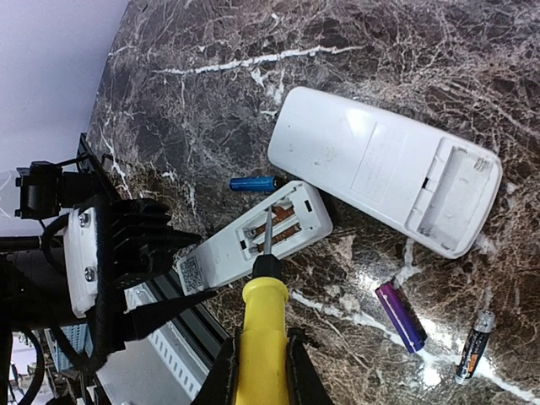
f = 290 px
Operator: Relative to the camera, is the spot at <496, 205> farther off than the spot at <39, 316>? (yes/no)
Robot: no
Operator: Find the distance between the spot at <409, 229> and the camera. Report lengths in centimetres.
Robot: about 12.5 centimetres
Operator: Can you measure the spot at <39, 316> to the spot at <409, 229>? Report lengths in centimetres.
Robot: about 22.1 centimetres
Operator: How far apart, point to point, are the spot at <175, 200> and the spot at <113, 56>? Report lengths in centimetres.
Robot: about 38.1 centimetres
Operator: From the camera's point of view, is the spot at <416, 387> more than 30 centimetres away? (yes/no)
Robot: no
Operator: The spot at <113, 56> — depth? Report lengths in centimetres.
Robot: about 45.6 centimetres
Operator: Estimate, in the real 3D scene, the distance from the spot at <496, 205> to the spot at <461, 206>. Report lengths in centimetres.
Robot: about 2.3 centimetres
